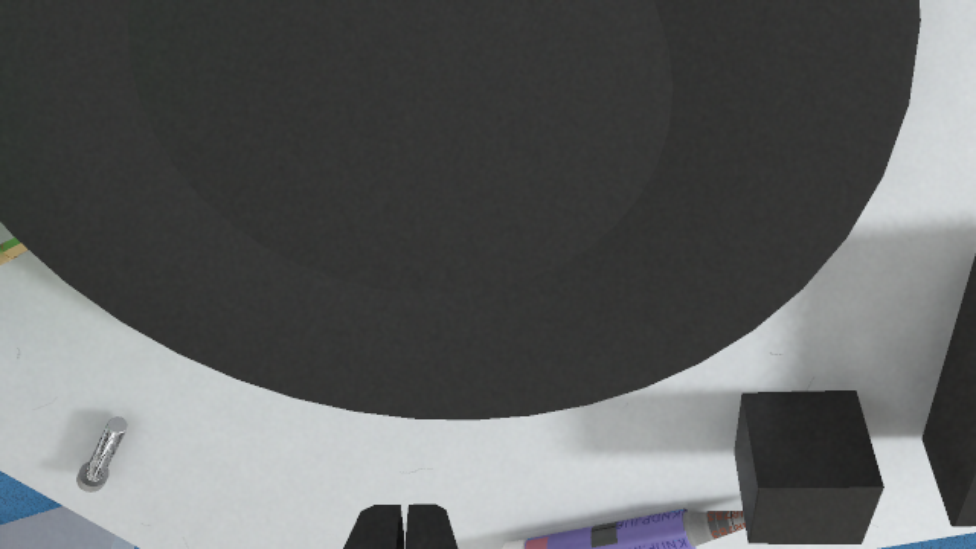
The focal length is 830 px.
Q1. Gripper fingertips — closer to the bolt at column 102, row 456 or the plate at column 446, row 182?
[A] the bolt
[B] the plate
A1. [B] the plate

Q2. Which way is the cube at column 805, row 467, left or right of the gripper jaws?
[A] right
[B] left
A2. [A] right

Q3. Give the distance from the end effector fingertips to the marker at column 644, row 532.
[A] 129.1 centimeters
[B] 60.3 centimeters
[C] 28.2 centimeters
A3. [C] 28.2 centimeters

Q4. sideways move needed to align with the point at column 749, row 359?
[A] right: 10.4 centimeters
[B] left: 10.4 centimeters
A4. [A] right: 10.4 centimeters

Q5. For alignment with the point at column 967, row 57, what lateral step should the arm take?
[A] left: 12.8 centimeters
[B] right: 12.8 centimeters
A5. [B] right: 12.8 centimeters

